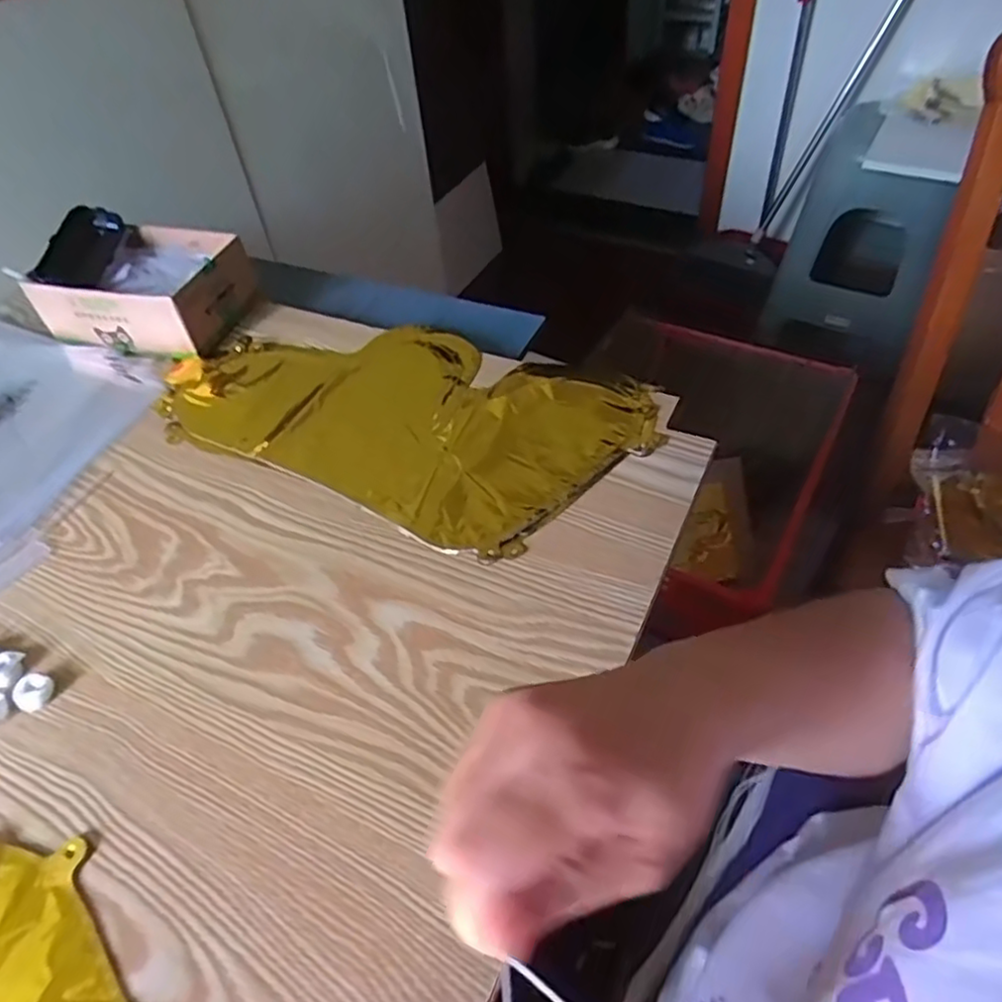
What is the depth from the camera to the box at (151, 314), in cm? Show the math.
Opposite edges: (19, 278), (254, 299)
True span across the view ≈ 24.7 cm
Span in pixels = √((254 - 19)² + (299 - 278)²) = 236 px
Focal length ≈ 670 px
Depth = focal length · true span / span in pixels = 670 · 24.7 / 236 = 70.1 cm
